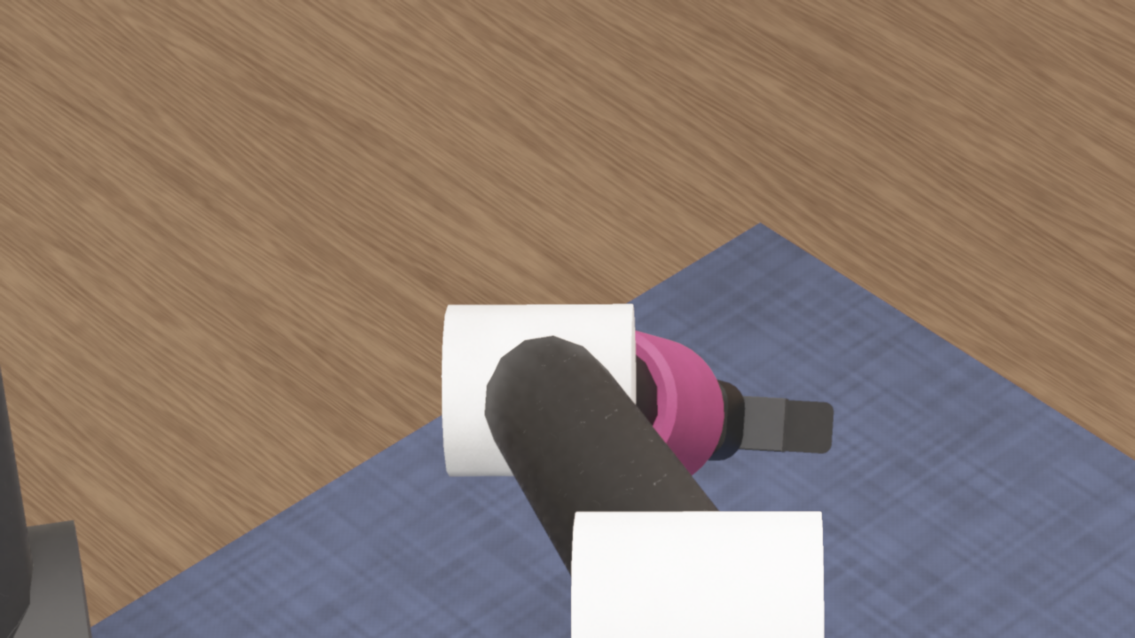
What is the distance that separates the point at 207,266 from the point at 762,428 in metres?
1.84

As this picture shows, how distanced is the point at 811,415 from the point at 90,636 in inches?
11.40

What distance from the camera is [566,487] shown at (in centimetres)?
117.4

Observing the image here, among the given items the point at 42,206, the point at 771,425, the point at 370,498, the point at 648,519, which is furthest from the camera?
the point at 42,206

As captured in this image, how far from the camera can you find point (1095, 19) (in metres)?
3.57

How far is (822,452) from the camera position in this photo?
5.075 ft

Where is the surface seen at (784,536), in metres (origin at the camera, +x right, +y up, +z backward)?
(0.056, -0.056, -1.037)

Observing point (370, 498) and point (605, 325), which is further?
point (370, 498)

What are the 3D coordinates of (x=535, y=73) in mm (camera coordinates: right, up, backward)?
(-29, 218, -3539)

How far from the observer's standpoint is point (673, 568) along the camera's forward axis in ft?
3.38

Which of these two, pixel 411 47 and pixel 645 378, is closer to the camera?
pixel 645 378

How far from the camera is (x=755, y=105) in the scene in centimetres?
349.2

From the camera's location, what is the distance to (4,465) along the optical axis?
139.1cm

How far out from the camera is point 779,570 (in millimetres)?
1029

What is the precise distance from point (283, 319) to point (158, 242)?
0.505 feet

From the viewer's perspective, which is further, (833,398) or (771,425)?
(833,398)

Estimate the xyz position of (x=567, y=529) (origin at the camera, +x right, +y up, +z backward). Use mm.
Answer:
(0, -60, -1149)

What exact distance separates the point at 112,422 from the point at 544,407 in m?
1.96

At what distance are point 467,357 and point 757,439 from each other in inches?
8.34

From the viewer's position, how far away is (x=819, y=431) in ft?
5.08

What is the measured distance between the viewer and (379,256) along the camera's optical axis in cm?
334.6

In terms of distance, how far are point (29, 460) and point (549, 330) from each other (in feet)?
6.04

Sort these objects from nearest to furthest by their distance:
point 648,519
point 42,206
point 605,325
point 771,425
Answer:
point 648,519 < point 605,325 < point 771,425 < point 42,206
